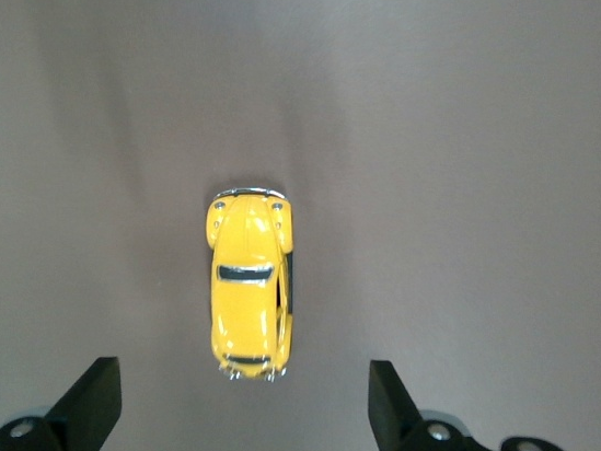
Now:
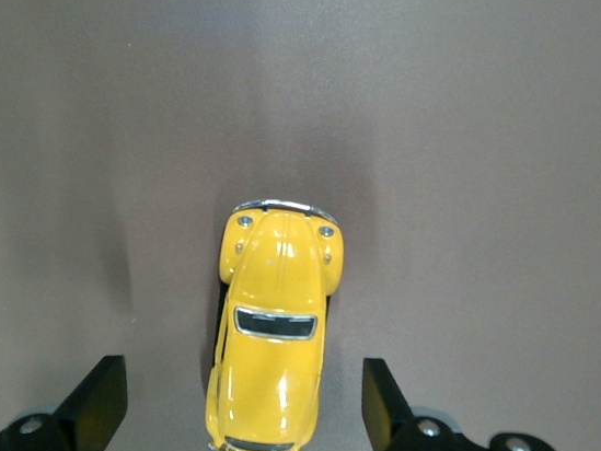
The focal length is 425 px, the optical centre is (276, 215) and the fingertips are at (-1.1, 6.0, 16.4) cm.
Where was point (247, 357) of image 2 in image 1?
[228, 299]
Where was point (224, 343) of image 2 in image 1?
[213, 290]
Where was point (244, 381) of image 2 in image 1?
[228, 315]
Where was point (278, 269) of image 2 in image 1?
[244, 236]
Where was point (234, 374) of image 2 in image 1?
[221, 311]
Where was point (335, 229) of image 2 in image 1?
[285, 204]
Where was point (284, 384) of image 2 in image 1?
[256, 316]
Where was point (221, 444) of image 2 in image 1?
[227, 365]
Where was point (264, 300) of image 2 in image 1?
[236, 258]
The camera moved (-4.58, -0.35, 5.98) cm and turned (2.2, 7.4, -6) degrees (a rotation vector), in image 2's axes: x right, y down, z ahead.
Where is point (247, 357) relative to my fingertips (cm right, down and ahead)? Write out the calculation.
Same point in image 1: (228, 299)
Lens distortion: small
With the camera's turn undone = (228, 299) rotated by (-2.2, -7.4, 6) degrees = (161, 310)
Shift in x = 161 - 247 = -86 px
Pixels from centre = 161 - 276 = -115 px
Depth = (focal length * move right - pixels from centre * move ahead) / shift = (425 * (-4.58) - (-115) * 5.98) / (-86) = (-1946.5 - (-687.7)) / (-86) = -1258.8 / (-86) = 14.6 cm
Right of the camera = (x - centre x) * depth / focal length = (247 - 276) * 14.6 / 425 = -1.0 cm
Down from the camera = (y - centre y) * depth / focal length = (357 - 215) * 14.6 / 425 = 4.9 cm
From the fingertips = (right, down, depth) - fingertips = (-1.0, 4.9, 14.6) - (-1.1, 6.0, 16.4) = (0.1, -1.1, -1.8) cm
Would the fingertips close on that exact spot? maybe
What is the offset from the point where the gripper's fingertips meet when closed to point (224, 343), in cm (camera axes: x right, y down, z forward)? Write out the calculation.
Same point in image 1: (213, 290)
Lens distortion: small
With the camera's turn undone = (213, 290) rotated by (-2.2, -7.4, 6) degrees = (146, 299)
Shift in x = 146 - 224 = -78 px
Pixels from centre = 146 - 276 = -130 px
Depth = (focal length * move right - pixels from centre * move ahead) / shift = (425 * (-4.58) - (-130) * 5.98) / (-78) = (-1946.5 - (-777.4)) / (-78) = -1169.1 / (-78) = 15.0 cm
Right of the camera = (x - centre x) * depth / focal length = (224 - 276) * 15.0 / 425 = -1.8 cm
Down from the camera = (y - centre y) * depth / focal length = (343 - 215) * 15.0 / 425 = 4.5 cm
From the fingertips = (right, down, depth) - fingertips = (-1.8, 4.5, 15.0) - (-1.1, 6.0, 16.4) = (-0.7, -1.5, -1.4) cm
Would the fingertips close on that exact spot? maybe
